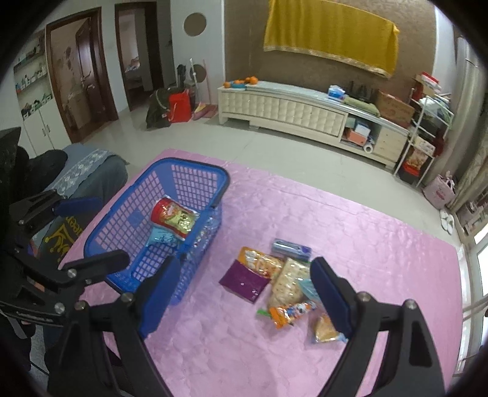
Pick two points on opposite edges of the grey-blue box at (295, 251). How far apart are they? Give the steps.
Physical size ≈ 7.9 cm
Opposite edges: (271, 246), (311, 255)
Apparent size = sqrt((311 - 271)^2 + (255 - 246)^2) = 41 px
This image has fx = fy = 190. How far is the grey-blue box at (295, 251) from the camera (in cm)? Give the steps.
Distance = focal length * physical size / apparent size = 190 * 7.9 / 41 = 36.6 cm
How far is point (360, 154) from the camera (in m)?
1.326
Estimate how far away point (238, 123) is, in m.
1.659
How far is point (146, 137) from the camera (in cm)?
157.4
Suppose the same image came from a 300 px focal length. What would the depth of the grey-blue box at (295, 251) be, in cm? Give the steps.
Distance = focal length * physical size / apparent size = 300 * 7.9 / 41 = 57.8 cm
